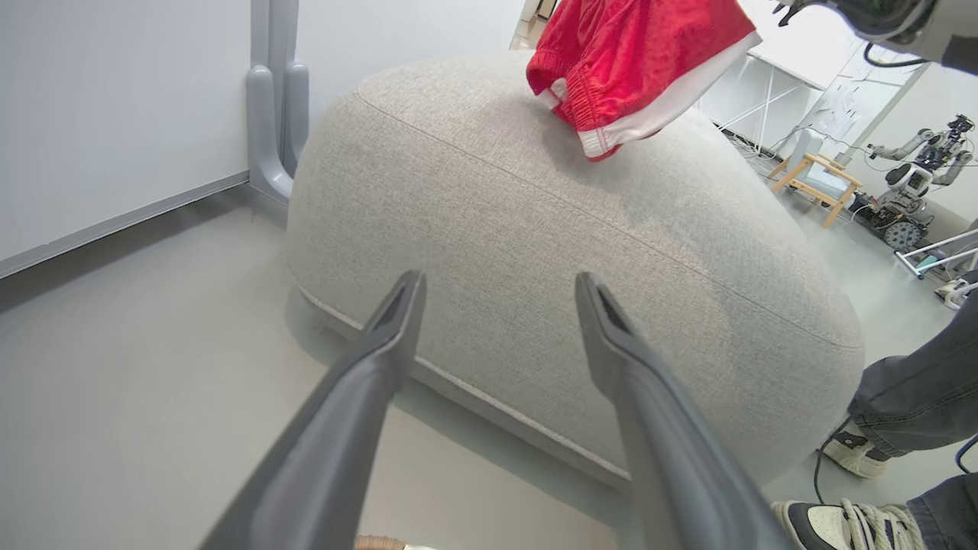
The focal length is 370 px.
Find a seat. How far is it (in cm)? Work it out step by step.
Position in the image: (816, 176)
Opposite edges: (788, 157), (848, 203)
Apparent span = sqrt((848 - 788)^2 + (203 - 157)^2) = 76 px
True span ≈ 56.7 cm
Distance from the camera = focal length * true span / apparent span = 370 * 56.7 / 76 = 276.0 cm
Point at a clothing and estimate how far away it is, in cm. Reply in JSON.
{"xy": [633, 56], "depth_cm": 25.6}
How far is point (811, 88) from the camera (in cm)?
304.0
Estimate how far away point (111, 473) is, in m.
0.304
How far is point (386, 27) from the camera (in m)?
0.689
